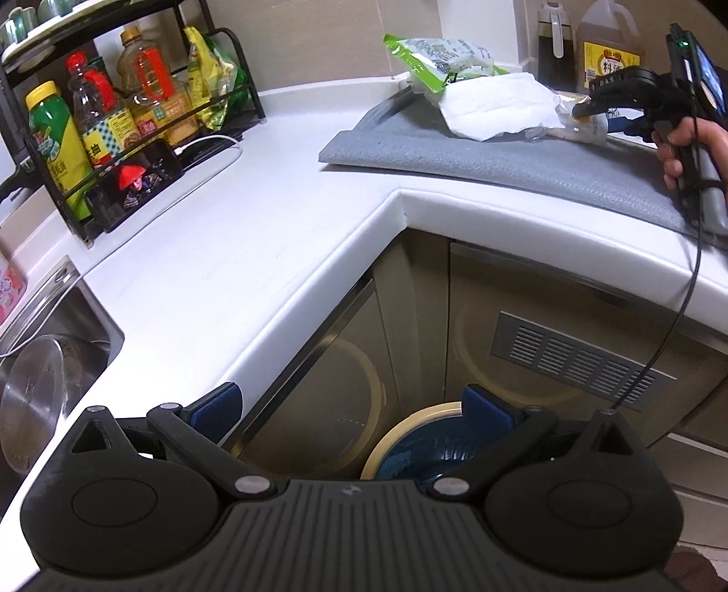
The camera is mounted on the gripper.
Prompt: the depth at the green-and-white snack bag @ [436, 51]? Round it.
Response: 12 inches

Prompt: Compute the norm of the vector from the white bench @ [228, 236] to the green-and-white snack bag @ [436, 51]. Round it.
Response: 12 inches

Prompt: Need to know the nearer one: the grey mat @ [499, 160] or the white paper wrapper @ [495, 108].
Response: the grey mat

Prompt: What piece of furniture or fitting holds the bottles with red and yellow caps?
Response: a black wire rack

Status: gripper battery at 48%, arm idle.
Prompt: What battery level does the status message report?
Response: The gripper battery is at 48%.

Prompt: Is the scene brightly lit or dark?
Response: brightly lit

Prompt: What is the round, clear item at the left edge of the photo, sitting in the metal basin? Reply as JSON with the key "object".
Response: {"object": "transparent bowl"}

